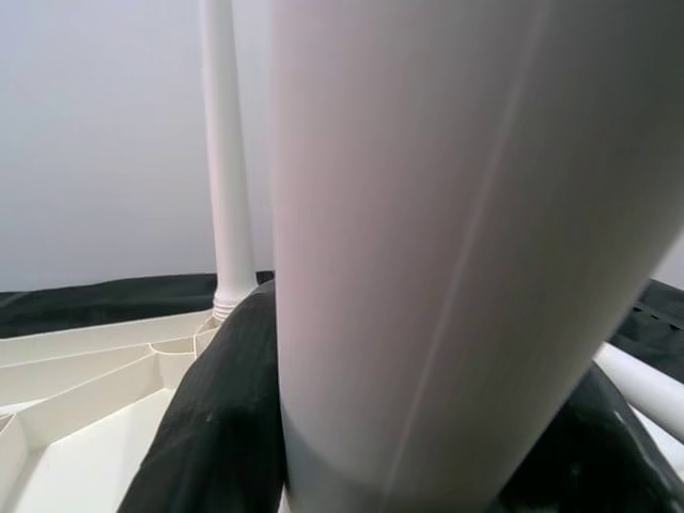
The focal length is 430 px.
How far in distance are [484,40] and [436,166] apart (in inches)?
0.48

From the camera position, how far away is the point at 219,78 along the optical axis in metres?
0.395

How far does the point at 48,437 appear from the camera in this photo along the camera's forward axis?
1.041 ft

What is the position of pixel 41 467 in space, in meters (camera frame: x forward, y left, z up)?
(0.297, 0.205, -0.149)

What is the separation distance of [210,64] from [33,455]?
338 mm

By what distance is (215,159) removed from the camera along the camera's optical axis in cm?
40.3

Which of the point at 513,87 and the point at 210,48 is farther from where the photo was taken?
the point at 210,48

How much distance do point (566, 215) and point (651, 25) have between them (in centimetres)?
1.8

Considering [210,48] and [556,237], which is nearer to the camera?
[556,237]

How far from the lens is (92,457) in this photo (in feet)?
1.009

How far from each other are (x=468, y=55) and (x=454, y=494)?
0.057m

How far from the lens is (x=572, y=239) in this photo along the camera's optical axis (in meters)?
0.046

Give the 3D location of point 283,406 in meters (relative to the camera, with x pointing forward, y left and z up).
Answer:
(0.060, 0.008, -0.022)

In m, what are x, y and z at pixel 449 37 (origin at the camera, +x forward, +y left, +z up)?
(0.039, -0.010, 0.019)

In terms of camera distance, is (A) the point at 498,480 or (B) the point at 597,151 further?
(A) the point at 498,480

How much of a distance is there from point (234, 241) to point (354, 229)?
387 millimetres

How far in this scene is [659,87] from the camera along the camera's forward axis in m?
0.039

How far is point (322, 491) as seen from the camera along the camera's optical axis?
61 mm

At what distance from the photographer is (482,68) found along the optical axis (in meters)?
0.040

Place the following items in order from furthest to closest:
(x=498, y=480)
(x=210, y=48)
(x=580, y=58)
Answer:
(x=210, y=48) > (x=498, y=480) > (x=580, y=58)

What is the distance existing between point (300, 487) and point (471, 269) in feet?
0.136

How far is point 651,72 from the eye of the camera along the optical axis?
0.039m

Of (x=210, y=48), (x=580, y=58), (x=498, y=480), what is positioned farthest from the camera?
(x=210, y=48)
